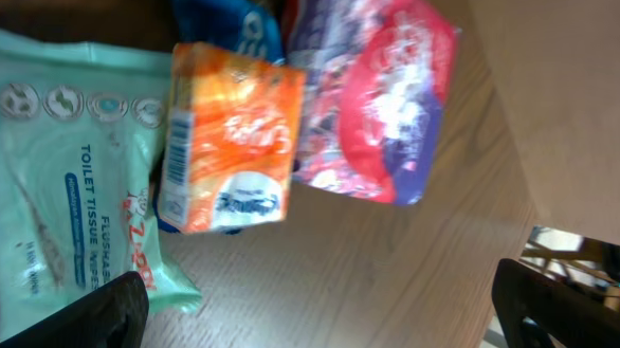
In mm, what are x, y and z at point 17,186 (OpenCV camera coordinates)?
(-113, 5, 132)

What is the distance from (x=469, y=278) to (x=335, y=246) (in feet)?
0.776

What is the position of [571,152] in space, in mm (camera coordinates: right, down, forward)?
(313, -25, 405)

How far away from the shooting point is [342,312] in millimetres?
285

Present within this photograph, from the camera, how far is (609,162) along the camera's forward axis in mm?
381

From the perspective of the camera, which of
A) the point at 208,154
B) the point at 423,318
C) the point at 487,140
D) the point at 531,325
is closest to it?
the point at 531,325

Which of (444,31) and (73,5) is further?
(444,31)

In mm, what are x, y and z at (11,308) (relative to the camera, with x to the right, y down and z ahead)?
(-122, 55, 140)

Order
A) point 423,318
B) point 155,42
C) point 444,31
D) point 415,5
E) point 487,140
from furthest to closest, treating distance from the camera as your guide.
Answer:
point 487,140
point 423,318
point 444,31
point 415,5
point 155,42

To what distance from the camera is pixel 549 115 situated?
1.275 feet

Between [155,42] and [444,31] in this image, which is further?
[444,31]

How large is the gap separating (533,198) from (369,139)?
43.0cm

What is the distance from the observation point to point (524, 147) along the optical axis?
44.4 cm

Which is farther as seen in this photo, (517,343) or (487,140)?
(487,140)

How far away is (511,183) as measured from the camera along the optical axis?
0.457 metres

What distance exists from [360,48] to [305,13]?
0.034 m

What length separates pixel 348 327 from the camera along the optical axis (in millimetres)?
292

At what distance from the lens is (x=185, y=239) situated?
19.8 centimetres

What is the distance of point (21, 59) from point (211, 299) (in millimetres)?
154

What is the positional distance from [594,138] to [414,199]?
0.914ft

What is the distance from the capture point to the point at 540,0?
31.1cm

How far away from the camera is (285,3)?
212 mm

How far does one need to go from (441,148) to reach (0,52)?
330mm
